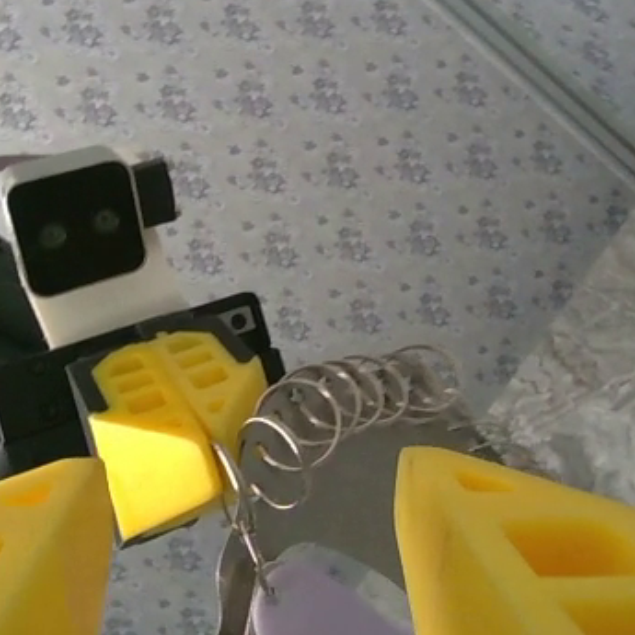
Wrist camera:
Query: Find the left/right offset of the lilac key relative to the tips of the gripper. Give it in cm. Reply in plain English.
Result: Roughly 1.4 centimetres to the right.
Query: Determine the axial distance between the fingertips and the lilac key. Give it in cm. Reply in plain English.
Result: Approx. 3.7 centimetres.
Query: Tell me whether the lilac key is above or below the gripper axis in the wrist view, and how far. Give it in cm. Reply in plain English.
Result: I'd say 7.8 centimetres down.
